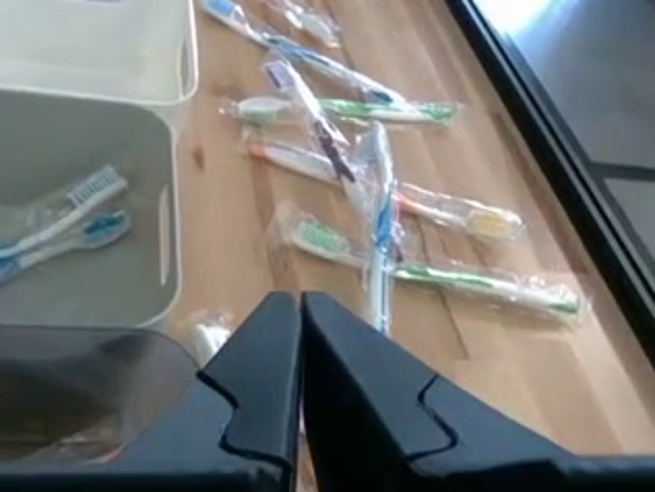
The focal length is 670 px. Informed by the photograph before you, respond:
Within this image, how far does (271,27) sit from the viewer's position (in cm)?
57.1

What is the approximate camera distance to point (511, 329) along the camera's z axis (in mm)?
428

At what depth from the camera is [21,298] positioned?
325mm

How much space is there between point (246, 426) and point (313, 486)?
0.890 ft

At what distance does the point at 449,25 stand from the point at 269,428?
0.661 metres

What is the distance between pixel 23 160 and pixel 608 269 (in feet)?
1.269

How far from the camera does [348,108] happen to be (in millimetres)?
519

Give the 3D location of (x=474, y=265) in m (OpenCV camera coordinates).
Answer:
(0.094, 0.012, 0.455)

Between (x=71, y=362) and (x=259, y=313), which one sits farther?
(x=71, y=362)

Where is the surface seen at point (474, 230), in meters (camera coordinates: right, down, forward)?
(0.097, -0.011, 0.471)

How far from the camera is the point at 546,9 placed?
2.900 meters

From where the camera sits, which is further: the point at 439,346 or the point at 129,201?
the point at 439,346

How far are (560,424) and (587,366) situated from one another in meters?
0.052

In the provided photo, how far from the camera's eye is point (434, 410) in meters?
0.071

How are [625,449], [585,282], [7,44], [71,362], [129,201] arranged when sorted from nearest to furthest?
[71,362] → [129,201] → [625,449] → [7,44] → [585,282]

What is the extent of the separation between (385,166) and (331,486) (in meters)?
0.376

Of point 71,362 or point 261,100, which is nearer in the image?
point 71,362

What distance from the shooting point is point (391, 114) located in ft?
1.751

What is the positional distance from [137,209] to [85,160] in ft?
0.127

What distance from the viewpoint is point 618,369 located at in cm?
43.6

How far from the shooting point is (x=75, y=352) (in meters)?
0.254

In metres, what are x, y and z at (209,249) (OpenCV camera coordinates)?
(-0.071, 0.002, 0.395)

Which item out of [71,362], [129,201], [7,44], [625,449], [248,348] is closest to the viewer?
[248,348]
